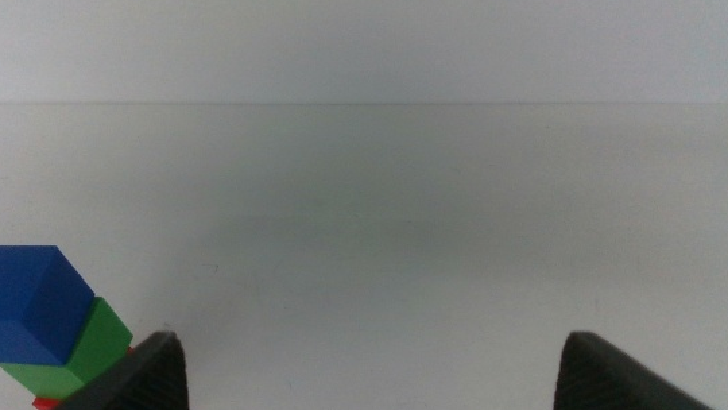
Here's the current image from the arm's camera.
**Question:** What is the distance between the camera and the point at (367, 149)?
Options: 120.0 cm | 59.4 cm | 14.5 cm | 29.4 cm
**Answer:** 59.4 cm

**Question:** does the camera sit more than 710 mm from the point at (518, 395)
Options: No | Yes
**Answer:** No

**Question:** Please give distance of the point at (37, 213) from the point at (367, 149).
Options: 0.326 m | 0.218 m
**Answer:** 0.326 m

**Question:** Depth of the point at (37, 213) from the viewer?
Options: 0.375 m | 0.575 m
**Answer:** 0.575 m

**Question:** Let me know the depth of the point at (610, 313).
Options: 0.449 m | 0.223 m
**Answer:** 0.449 m

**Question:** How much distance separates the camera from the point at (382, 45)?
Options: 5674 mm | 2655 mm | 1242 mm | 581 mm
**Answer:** 581 mm

